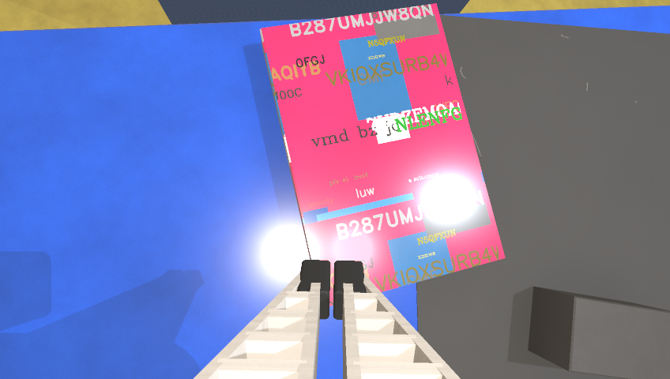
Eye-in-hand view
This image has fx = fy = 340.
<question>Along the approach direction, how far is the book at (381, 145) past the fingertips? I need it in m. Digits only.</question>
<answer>0.118</answer>
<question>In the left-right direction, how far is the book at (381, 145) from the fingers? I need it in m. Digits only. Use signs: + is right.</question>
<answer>0.028</answer>
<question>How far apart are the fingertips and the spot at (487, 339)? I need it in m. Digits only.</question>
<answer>0.178</answer>
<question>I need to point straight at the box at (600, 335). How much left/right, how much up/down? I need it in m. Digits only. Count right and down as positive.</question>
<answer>(0.155, 0.092)</answer>
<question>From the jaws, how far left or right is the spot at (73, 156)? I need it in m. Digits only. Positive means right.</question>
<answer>-0.158</answer>
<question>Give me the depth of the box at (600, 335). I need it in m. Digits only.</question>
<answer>0.199</answer>
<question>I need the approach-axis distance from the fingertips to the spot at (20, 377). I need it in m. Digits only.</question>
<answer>0.051</answer>
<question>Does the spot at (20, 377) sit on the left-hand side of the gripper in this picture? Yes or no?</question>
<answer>yes</answer>
